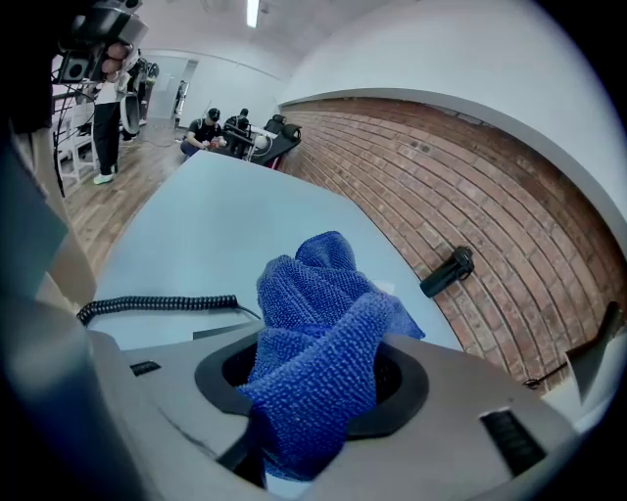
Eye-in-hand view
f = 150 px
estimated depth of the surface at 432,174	0.489 metres
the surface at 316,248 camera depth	0.106 metres
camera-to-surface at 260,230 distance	0.266 metres
